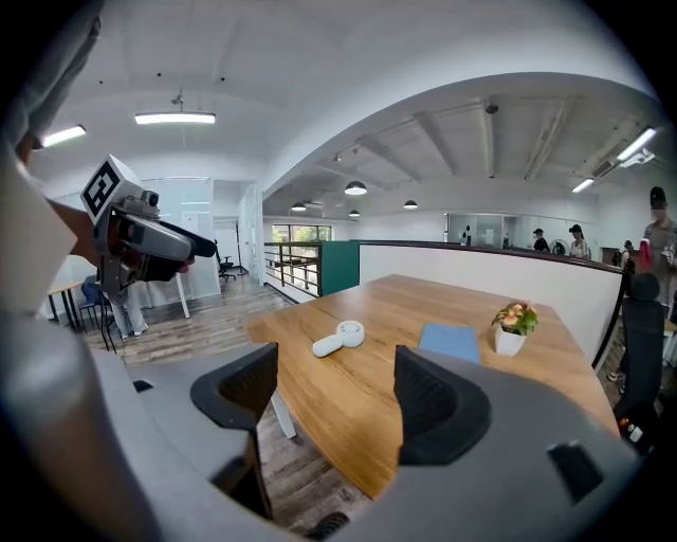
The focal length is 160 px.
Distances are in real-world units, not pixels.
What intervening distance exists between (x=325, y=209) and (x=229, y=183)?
12.183 ft

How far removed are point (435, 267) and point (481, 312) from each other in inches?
18.17

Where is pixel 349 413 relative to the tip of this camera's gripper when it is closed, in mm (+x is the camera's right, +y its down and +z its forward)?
(23, 188, 101)

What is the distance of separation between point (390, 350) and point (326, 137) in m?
2.118

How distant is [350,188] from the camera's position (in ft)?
11.112

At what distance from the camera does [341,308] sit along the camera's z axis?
609mm

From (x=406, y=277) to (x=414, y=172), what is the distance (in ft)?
18.862

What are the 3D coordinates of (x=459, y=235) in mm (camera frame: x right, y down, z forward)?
(4302, -1117, 4902)

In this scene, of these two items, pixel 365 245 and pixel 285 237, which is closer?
pixel 365 245

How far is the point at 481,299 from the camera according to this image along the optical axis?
63.1 centimetres

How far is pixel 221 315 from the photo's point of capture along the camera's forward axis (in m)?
1.997

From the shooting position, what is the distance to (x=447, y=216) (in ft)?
16.664

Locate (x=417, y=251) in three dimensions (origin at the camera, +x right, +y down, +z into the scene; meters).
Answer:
(0.518, -0.102, 1.003)

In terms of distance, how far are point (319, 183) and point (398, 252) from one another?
18.746 feet

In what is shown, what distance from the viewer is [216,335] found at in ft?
5.047

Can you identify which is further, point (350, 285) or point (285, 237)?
point (285, 237)

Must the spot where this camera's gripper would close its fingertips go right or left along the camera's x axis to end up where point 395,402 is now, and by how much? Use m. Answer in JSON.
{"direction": "right", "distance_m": 0.104}

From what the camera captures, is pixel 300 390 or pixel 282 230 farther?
pixel 282 230

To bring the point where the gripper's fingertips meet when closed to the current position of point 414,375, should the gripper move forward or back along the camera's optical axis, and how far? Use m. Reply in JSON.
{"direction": "back", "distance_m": 0.032}

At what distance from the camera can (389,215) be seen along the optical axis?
262.88 inches

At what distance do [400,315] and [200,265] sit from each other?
11.808 ft

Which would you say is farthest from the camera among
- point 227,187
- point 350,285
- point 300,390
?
point 227,187

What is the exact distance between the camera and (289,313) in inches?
21.96

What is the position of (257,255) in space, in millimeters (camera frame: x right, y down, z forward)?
(-1888, -252, 3431)

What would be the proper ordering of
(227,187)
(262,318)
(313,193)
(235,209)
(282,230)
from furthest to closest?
1. (313,193)
2. (282,230)
3. (235,209)
4. (227,187)
5. (262,318)

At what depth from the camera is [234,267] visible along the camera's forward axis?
4516 millimetres

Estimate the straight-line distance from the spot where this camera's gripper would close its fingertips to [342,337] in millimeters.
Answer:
295
